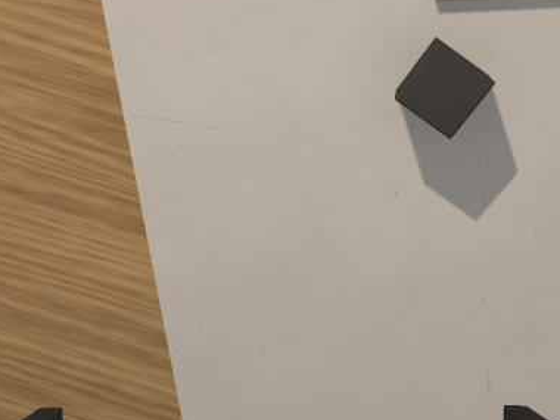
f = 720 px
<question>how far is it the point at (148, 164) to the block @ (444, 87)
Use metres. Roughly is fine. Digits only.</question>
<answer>0.18</answer>
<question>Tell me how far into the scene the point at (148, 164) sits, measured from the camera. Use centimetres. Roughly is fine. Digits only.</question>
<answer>43</answer>
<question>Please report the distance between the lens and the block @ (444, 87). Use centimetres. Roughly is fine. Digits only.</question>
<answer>36</answer>
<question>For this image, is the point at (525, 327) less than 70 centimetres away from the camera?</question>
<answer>yes</answer>
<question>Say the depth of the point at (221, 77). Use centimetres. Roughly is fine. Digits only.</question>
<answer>41</answer>
